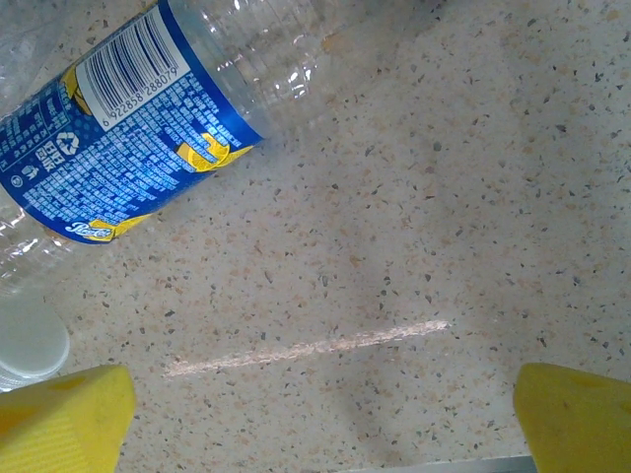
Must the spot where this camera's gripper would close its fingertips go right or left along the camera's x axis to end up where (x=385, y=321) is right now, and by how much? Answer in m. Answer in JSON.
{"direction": "right", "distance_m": 0.030}

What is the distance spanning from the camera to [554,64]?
0.153m

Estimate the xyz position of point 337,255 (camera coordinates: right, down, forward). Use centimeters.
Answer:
(0.9, 0.7, 17.7)

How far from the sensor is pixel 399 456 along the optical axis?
0.629 ft

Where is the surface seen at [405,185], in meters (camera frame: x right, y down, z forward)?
(0.039, -0.024, 0.168)

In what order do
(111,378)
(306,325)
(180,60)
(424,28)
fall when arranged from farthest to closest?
(306,325) → (424,28) → (180,60) → (111,378)

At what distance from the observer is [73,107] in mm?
116

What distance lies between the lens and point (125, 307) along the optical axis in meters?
0.193

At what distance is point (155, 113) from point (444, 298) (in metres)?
0.138

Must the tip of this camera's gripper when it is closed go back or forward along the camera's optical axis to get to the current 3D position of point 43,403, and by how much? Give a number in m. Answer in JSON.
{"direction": "back", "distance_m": 0.023}

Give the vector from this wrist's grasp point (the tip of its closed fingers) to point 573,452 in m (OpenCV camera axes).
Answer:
(0.048, 0.006, -0.019)

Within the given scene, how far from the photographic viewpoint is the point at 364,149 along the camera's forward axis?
0.167 metres

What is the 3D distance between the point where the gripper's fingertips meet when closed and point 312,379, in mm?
102

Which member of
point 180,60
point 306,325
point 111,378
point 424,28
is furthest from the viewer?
point 306,325

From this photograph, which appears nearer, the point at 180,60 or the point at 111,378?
the point at 111,378

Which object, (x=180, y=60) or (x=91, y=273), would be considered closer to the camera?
(x=180, y=60)

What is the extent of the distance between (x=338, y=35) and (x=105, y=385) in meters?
0.150

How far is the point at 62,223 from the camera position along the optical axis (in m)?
0.127

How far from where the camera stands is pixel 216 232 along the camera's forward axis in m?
0.180

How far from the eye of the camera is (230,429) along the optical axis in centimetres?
19.9

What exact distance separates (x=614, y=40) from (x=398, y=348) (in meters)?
0.154

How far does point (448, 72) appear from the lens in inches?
6.21

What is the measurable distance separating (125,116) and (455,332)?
0.158 metres

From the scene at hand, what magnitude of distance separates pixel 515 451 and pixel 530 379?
0.425 ft

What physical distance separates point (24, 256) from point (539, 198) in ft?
0.804

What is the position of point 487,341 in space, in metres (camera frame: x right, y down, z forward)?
(0.078, 0.046, 0.176)
